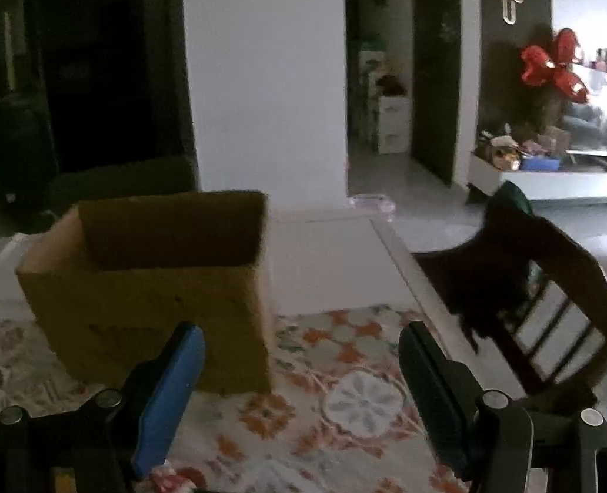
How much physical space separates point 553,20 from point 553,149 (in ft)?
3.263

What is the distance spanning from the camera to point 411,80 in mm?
3099

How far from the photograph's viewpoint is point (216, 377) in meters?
0.313

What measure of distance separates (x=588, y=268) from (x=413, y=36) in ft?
10.638

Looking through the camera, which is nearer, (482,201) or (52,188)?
(52,188)

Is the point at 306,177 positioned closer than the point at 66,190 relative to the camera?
No

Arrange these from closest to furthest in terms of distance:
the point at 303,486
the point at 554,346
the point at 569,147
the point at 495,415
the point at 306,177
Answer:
the point at 495,415, the point at 303,486, the point at 554,346, the point at 306,177, the point at 569,147

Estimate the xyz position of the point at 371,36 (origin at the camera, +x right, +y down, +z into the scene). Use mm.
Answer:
(782, -2390, 3590)

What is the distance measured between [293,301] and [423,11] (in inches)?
126.49

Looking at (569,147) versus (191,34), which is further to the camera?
(569,147)

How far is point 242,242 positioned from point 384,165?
298.6 centimetres

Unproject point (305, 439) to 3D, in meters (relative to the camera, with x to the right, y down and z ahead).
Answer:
(0.002, 0.167, 0.283)

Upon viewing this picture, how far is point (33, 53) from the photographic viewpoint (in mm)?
1103

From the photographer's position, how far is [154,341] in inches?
11.21

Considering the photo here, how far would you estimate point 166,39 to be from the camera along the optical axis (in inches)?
46.39

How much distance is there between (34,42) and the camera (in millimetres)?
1082

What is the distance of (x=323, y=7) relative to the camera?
111.6 centimetres

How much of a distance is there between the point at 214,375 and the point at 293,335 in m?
0.114

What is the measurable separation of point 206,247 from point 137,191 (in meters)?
0.374

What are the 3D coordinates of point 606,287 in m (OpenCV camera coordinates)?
(0.377, 0.057, 0.333)

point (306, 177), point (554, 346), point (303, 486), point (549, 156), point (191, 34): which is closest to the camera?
point (303, 486)

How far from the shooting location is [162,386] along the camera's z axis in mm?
81

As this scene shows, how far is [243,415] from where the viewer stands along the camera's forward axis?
30.5 centimetres
